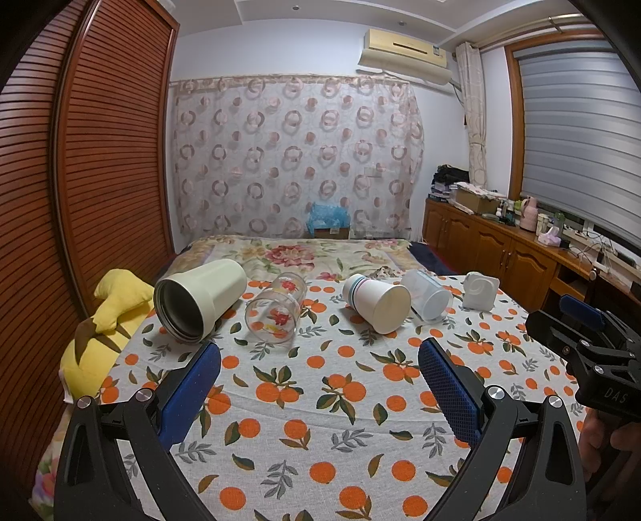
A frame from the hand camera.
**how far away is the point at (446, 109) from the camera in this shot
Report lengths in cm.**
It's roughly 184.6 cm from the lens.

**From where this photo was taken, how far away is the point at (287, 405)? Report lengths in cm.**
Approximately 21.5 cm.

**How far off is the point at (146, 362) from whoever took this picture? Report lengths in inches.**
Close to 9.4 in.

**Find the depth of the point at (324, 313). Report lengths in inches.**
The camera is 14.5 in from the point at (324, 313).

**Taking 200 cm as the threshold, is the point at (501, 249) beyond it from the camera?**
No

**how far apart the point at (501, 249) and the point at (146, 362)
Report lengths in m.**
About 1.784 m apart.

